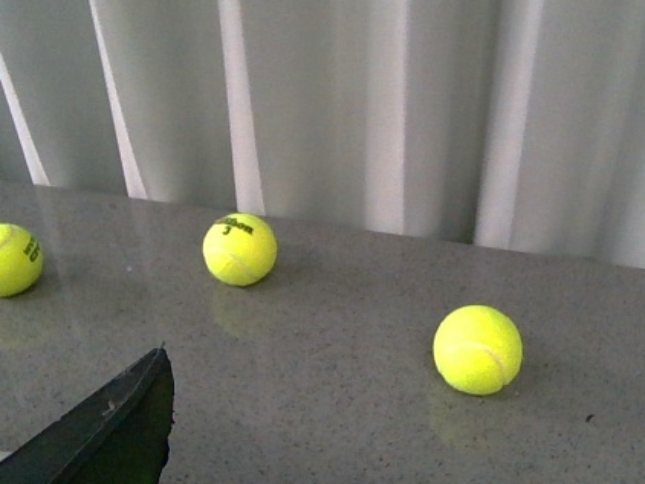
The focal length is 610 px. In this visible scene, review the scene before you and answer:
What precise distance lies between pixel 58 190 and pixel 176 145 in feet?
0.54

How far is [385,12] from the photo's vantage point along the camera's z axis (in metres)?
0.56

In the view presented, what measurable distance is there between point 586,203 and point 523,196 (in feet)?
0.27

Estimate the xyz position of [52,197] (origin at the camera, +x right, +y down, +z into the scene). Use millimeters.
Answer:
(-326, -54, 760)

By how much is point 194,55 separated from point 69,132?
0.673 feet

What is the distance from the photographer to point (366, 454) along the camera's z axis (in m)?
0.42

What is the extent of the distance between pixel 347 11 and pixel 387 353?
13.31 inches

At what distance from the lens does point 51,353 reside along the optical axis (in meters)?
0.52

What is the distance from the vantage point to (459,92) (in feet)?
1.98

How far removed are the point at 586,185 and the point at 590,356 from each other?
20.2 cm

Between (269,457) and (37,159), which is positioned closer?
(269,457)

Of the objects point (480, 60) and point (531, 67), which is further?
point (480, 60)

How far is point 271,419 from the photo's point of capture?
0.46m

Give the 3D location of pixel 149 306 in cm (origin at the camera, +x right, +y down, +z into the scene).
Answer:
(-15.9, 5.9, 57.6)

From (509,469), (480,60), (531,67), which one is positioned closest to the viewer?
(509,469)

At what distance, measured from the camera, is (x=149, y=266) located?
2.075ft

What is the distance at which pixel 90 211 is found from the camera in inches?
28.69

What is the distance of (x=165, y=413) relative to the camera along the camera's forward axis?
10.1 centimetres

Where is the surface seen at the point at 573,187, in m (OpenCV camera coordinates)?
(0.262, -0.057, 0.615)

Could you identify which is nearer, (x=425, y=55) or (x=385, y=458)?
(x=385, y=458)

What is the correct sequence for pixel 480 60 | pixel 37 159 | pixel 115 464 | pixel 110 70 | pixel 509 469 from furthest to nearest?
pixel 37 159 → pixel 110 70 → pixel 480 60 → pixel 509 469 → pixel 115 464

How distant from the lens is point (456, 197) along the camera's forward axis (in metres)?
0.67

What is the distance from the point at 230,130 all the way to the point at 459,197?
0.27 meters
